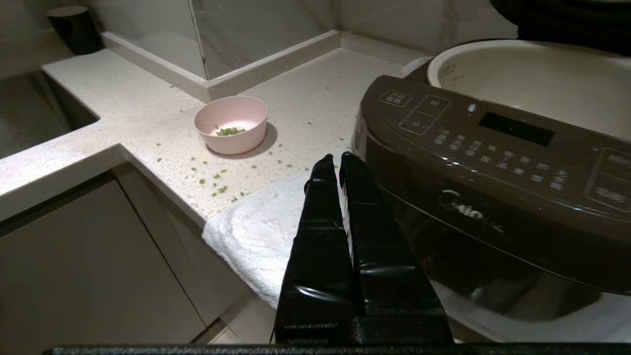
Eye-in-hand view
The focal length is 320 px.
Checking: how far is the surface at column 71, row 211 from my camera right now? 53.9 centimetres.
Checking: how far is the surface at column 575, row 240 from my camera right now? 15.9 centimetres.
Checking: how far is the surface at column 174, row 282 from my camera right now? 80.9 centimetres.
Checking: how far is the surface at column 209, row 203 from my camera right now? 42.8 centimetres.
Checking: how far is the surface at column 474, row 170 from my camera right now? 18.2 centimetres.
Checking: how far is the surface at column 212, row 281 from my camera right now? 78.7 centimetres.
